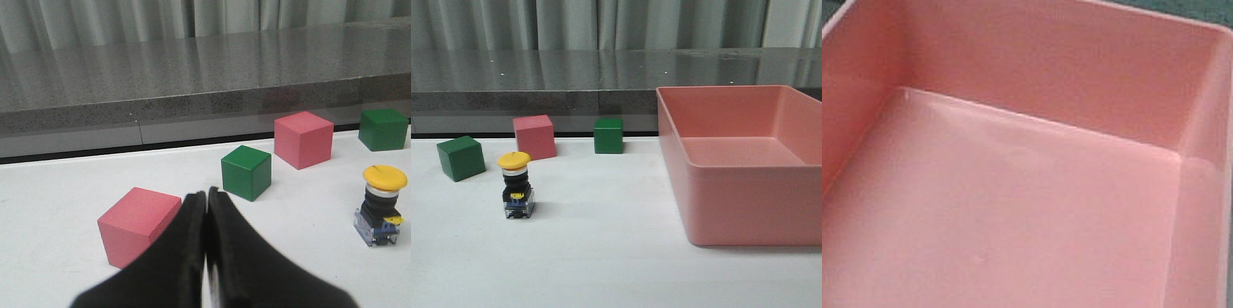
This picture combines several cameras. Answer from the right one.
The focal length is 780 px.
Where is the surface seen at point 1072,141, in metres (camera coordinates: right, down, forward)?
(0.032, -0.009, 0.561)

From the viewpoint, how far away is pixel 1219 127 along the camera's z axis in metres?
0.460

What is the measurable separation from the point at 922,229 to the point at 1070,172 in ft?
0.384

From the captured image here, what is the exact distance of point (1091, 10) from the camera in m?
0.515

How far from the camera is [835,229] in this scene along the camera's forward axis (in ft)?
1.515

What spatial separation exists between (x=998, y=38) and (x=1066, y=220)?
0.453 ft

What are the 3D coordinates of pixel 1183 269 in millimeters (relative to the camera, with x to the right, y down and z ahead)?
(86, 64, 434)

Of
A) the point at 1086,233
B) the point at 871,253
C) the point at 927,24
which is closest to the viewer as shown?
the point at 871,253

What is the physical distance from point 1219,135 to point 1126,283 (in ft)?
0.336

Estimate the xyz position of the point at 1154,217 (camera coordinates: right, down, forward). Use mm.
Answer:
(83, 41, 510)

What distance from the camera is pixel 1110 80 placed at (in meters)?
0.542

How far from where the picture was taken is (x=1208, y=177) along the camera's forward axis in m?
0.446

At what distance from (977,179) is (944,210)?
3.8 centimetres

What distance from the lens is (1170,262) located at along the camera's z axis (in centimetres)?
47.9

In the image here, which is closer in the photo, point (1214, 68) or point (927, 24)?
point (1214, 68)

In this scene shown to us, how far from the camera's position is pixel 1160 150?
1.852ft

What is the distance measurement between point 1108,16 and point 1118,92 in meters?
0.058

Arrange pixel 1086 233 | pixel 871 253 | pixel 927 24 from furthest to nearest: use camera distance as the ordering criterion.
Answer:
pixel 927 24, pixel 1086 233, pixel 871 253

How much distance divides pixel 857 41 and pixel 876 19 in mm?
32

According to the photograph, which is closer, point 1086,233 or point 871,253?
point 871,253

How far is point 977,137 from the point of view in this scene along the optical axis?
54.8cm

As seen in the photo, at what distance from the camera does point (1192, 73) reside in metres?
0.527
